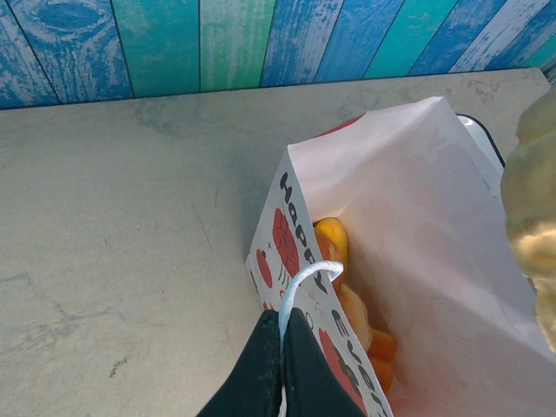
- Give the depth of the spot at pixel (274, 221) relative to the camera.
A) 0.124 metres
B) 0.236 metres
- B)
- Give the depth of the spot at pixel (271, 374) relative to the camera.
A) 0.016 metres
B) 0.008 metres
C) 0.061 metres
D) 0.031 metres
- C)
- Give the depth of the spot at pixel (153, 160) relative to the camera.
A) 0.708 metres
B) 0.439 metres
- B)
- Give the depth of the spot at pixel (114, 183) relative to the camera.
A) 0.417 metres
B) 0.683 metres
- A)
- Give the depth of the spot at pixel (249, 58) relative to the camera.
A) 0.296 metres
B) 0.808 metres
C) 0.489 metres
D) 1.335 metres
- C)
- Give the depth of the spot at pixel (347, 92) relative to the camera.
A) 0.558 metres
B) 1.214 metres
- A)
